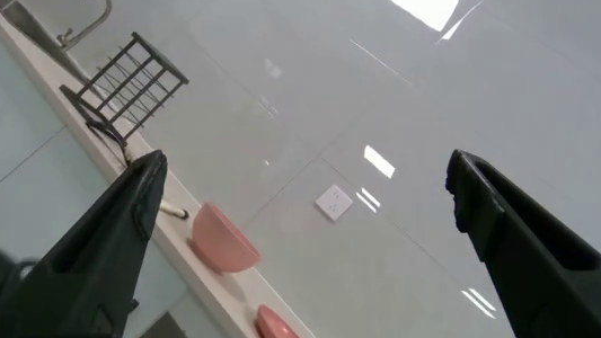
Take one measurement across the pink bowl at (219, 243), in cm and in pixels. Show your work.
Physical size ≈ 12.6 cm
Endpoints: (194, 218), (244, 268)
Size in the image = √((244 − 194)² + (268 − 218)²) = 71 px
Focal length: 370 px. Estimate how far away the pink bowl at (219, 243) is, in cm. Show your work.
Distance from the camera = focal length × physical size ÷ size in the image = 370 × 12.6 ÷ 71 = 65.7 cm
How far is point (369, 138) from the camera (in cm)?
118.8
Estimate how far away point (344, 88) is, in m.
1.26
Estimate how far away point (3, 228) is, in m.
0.64
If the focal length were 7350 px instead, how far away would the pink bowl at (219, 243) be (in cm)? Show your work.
Distance from the camera = focal length × physical size ÷ size in the image = 7350 × 12.6 ÷ 71 = 1304.4 cm
